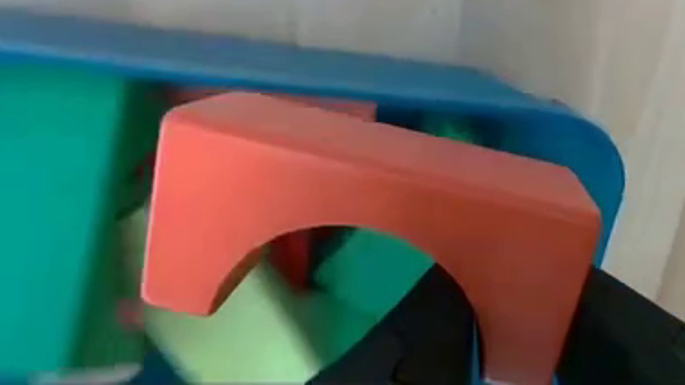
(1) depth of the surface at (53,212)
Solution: Roughly 12.7 centimeters.
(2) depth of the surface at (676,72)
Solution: Roughly 18.1 centimeters.
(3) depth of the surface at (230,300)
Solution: Roughly 15.0 centimeters.
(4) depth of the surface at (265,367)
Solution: Roughly 15.0 centimeters.
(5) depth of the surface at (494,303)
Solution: Roughly 8.2 centimeters.
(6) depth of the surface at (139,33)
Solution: Roughly 15.9 centimeters.
